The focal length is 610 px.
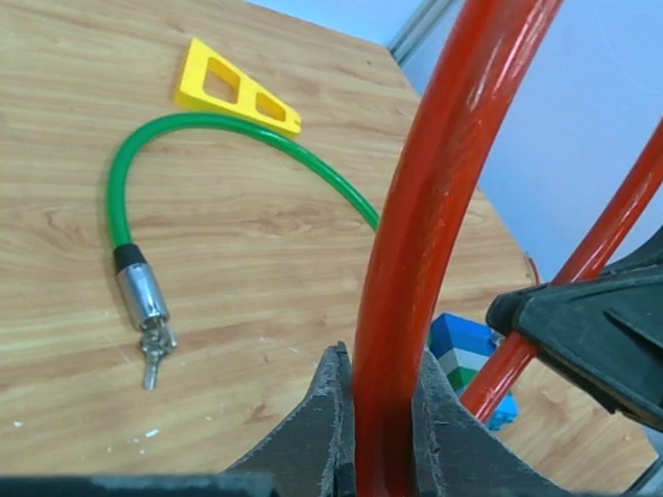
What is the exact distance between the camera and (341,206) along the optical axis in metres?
0.623

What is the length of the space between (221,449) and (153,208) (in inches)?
7.60

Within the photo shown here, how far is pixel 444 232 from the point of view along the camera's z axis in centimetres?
9.3

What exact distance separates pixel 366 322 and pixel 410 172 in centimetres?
2.6

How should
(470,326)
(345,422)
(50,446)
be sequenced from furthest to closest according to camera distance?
1. (470,326)
2. (50,446)
3. (345,422)

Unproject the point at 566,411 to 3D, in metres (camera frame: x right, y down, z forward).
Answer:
(0.255, 0.177, 0.632)

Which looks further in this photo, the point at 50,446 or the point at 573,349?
the point at 50,446

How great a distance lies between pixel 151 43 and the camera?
609 millimetres

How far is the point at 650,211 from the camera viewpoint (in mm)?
731

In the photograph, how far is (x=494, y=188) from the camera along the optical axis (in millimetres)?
897

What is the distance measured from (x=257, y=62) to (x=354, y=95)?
145mm

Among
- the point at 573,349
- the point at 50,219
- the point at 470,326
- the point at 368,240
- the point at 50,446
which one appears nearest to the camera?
the point at 573,349

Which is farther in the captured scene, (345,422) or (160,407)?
(160,407)

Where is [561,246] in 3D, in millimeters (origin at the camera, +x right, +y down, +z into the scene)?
(319, -3, 821)

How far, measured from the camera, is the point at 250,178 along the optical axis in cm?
56.7

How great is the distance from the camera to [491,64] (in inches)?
3.34

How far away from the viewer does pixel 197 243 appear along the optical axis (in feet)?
1.573

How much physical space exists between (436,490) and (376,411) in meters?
0.035

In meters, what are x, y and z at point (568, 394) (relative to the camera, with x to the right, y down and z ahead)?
(0.267, 0.164, 0.656)

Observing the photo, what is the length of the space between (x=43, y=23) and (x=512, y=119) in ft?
1.964

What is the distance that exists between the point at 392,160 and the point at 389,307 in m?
0.664

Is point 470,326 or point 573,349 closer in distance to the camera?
point 573,349

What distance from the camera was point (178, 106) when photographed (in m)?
0.571
